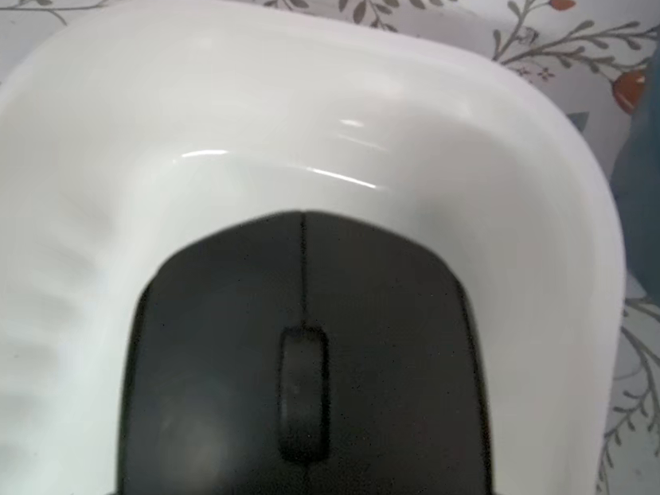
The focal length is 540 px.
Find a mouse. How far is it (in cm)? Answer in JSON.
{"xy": [305, 493], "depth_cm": 7.9}
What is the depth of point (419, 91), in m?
0.139
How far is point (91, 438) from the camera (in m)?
0.182
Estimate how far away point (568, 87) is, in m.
0.199
